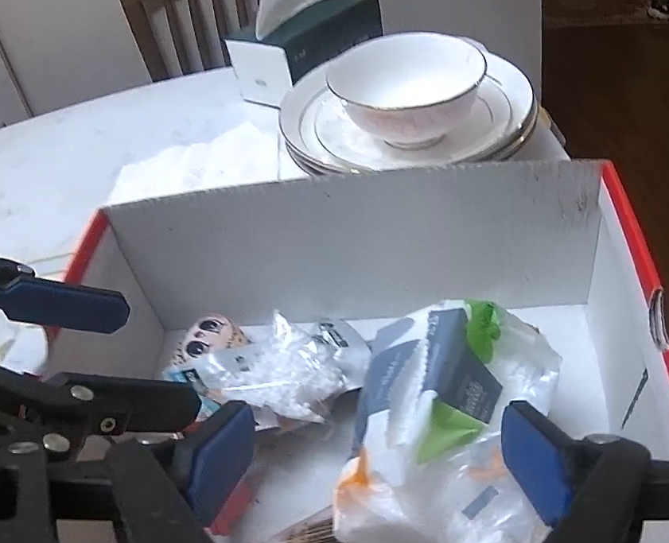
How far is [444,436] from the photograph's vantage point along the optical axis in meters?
0.197

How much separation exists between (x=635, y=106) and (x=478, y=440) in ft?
6.285

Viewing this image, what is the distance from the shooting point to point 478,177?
28.2 cm

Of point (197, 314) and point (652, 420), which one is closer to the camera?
point (652, 420)

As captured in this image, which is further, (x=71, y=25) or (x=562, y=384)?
(x=71, y=25)

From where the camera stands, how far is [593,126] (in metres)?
1.709

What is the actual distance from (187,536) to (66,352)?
0.234 metres

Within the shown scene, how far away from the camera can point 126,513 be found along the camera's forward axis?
0.232 feet

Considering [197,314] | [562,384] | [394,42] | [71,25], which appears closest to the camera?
[562,384]

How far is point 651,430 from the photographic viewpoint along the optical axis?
0.205 m

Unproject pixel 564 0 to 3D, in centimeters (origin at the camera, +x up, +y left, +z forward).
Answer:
(126.9, -104.7, 240.3)

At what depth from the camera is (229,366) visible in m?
0.313

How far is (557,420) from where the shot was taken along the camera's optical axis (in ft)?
0.950

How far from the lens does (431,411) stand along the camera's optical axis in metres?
0.196

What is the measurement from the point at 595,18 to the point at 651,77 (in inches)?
21.11

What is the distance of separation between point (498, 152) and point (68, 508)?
36.2 centimetres

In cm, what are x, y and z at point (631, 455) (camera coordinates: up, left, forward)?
(-3.1, -5.0, 8.8)
